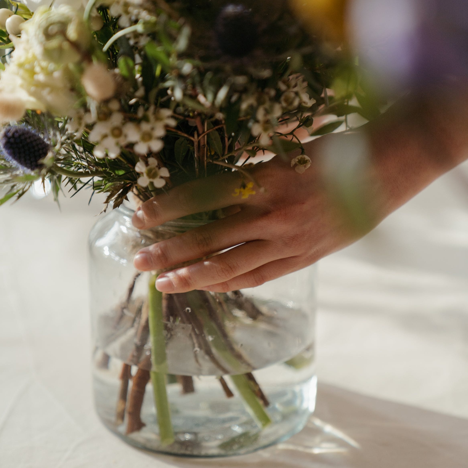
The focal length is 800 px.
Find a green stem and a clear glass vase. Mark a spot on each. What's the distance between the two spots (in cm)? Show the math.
Green stem: pixel (159, 361), depth ~ 55.2 cm
Clear glass vase: pixel (200, 351), depth ~ 55.4 cm
Difference in the image plane ~ 2.9 cm
Depth difference = 55.4 - 55.2 = 0.2 cm
Distance = sqrt(difference in the image plane**2 + depth difference**2) = sqrt(2.9**2 + 0.2**2) = 2.9 cm
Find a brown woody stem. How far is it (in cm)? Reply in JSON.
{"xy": [136, 401], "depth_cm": 56.9}
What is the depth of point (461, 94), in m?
0.541
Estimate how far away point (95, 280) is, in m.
0.593
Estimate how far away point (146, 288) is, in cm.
56.0
